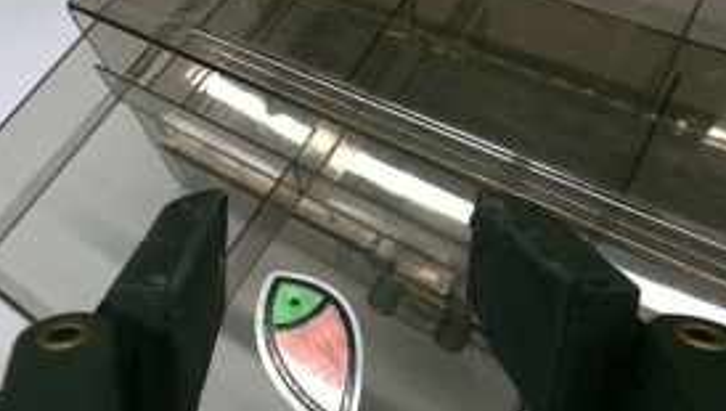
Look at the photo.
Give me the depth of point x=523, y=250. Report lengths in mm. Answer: 82
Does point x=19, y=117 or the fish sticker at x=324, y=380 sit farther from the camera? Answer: point x=19, y=117
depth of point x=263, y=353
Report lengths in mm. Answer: 124
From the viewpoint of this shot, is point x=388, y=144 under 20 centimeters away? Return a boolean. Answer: True
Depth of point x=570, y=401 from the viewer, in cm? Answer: 7.5
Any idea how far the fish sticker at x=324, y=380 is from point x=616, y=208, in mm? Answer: 66
